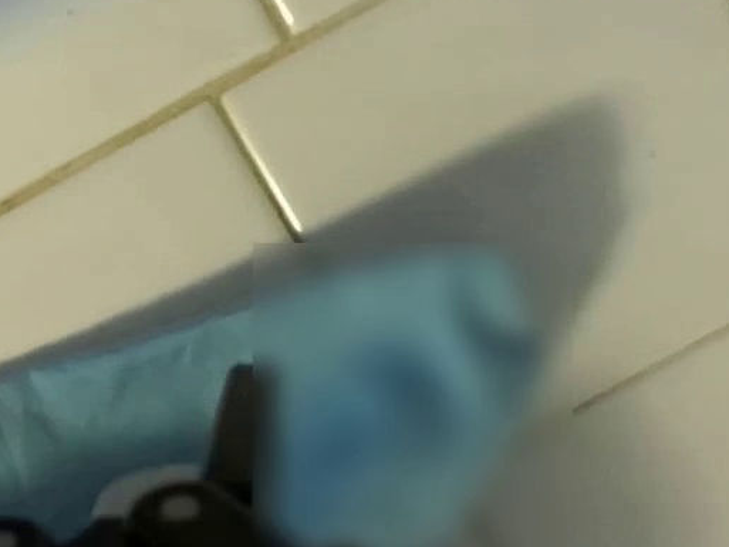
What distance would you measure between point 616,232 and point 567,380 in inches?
1.53

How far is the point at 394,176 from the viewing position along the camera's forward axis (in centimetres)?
23.5

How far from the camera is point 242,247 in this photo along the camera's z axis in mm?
236

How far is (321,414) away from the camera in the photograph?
0.23m

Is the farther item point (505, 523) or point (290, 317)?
point (505, 523)

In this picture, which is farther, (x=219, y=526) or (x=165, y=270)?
(x=165, y=270)

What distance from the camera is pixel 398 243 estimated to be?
0.788 ft

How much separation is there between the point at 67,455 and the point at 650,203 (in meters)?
0.15

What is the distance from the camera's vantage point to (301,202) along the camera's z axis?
23.4 cm

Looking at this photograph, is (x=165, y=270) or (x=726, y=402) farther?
(x=726, y=402)

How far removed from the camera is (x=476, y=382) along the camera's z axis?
223 mm

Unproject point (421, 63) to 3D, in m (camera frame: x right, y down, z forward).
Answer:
(0.012, -0.046, 0.227)

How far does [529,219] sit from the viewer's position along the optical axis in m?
0.24

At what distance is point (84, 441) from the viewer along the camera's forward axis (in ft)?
0.80

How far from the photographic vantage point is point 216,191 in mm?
231

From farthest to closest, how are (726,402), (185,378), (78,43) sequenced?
(726,402)
(185,378)
(78,43)

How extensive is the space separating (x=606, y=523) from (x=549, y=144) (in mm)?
104

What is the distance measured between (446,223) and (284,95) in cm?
4.7

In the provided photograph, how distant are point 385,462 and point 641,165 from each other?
9.0 centimetres

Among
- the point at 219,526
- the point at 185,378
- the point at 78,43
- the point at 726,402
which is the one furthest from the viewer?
the point at 726,402

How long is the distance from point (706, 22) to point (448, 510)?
0.405 feet

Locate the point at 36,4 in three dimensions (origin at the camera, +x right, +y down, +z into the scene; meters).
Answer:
(-0.067, -0.055, 0.214)

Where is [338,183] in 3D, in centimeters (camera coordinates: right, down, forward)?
(-0.6, -2.0, 23.4)
